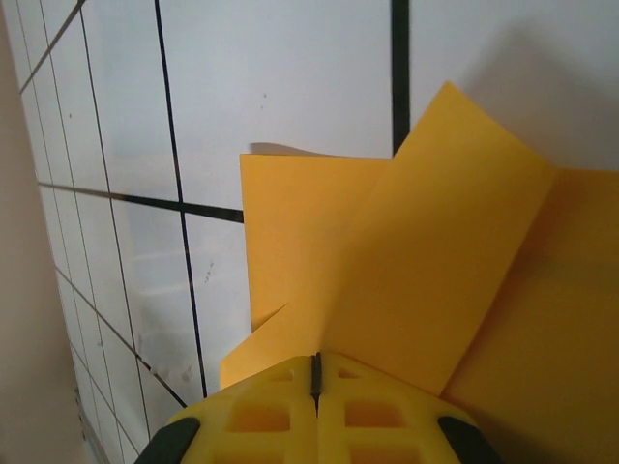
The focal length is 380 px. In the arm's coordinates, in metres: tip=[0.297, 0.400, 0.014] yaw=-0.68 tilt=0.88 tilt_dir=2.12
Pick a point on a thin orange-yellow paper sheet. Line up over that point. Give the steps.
Thin orange-yellow paper sheet: pixel (416, 290)
Going straight down, the gripper lands at: (330, 370)
Error right in the image ≈ 0.025 m
Error up in the image ≈ 0.028 m
Image right, in the arm's axes = (cos(yaw), sin(yaw)) = (cos(-0.68), sin(-0.68)) = (0.778, -0.629)
Image up, in the arm's axes = (-sin(yaw), cos(yaw)) = (0.629, 0.778)
Move = error right * image right + error up * image up = 0.025 * (0.778, -0.629) + 0.028 * (0.629, 0.778) = (0.037, 0.006) m
Target = tip + move = (0.297, 0.400) + (0.037, 0.006) = (0.334, 0.406) m
Distance to move = sqrt(0.037^2 + 0.006^2) = 0.037 m
Lined up already (within 0.02 m)? 0.037 >= 0.02, so no
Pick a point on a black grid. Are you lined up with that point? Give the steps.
Black grid: pixel (290, 116)
Going straight down, the gripper lands at: (330, 370)
Error right in the image ≈ -0.010 m
Error up in the image ≈ 0.061 m
Image right, in the arm's axes = (cos(yaw), sin(yaw)) = (cos(-0.68), sin(-0.68)) = (0.778, -0.629)
Image up, in the arm's axes = (-sin(yaw), cos(yaw)) = (0.629, 0.778)
Move = error right * image right + error up * image up = -0.010 * (0.778, -0.629) + 0.061 * (0.629, 0.778) = (0.031, 0.054) m
Target = tip + move = (0.297, 0.400) + (0.031, 0.054) = (0.328, 0.454) m
Distance to move = sqrt(0.031^2 + 0.054^2) = 0.062 m
Lined up (within 0.02 m)? 0.062 >= 0.02, so no
